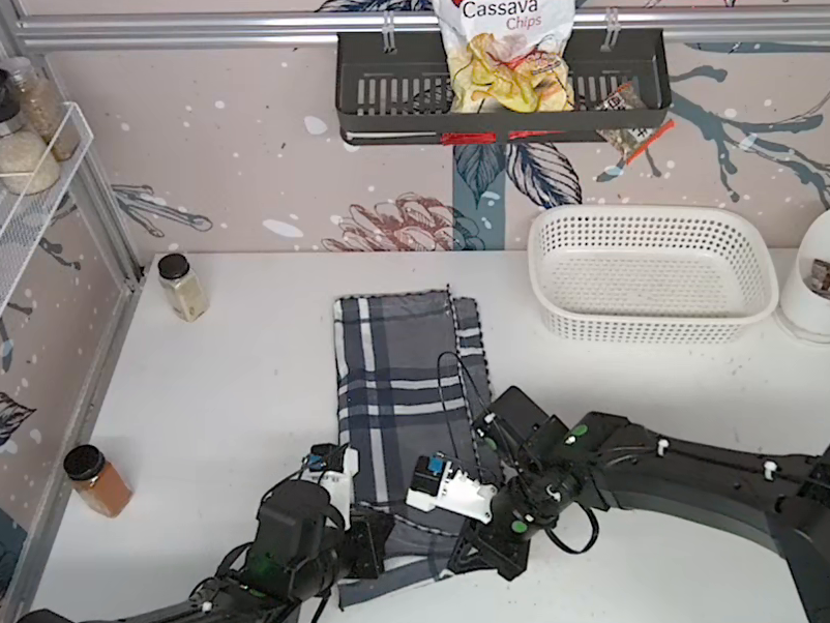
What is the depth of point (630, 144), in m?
0.910
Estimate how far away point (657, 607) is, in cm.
87.7
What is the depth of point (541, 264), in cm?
122.5
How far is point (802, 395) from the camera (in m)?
1.081
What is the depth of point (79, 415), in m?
1.122
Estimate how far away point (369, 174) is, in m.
1.168
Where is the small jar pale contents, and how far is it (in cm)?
(186, 298), 113.0 cm
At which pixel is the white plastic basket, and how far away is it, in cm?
(596, 274), 121.0 cm
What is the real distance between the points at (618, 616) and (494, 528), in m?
0.219
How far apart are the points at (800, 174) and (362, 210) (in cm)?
69.5
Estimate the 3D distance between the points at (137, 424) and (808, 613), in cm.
86.6
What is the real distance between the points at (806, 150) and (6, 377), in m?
1.185
